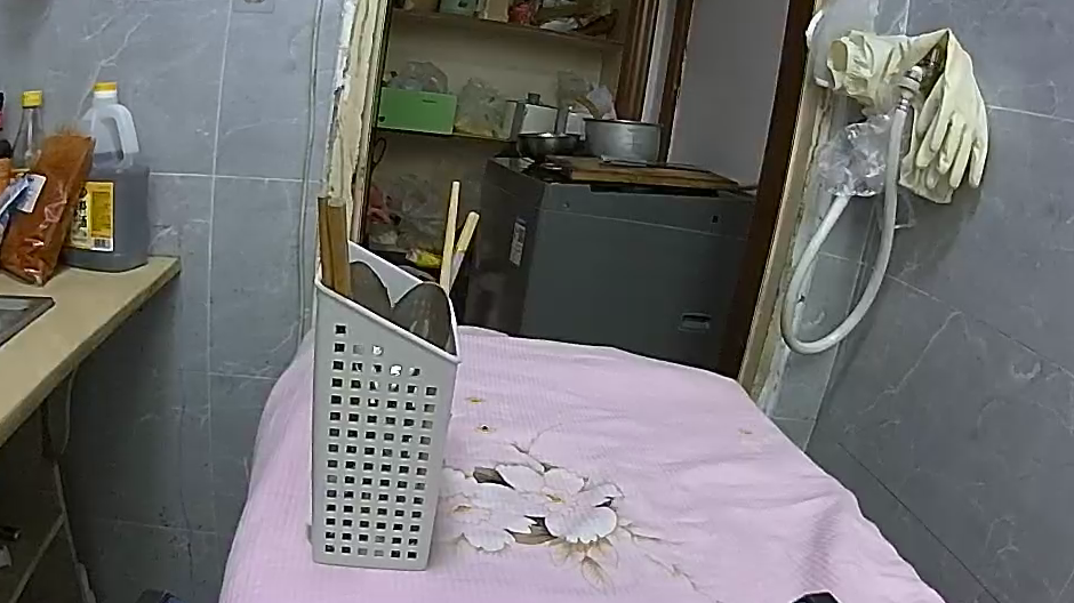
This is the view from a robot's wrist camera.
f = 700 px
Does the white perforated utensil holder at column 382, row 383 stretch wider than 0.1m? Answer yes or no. no
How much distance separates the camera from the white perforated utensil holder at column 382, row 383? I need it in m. 0.354m
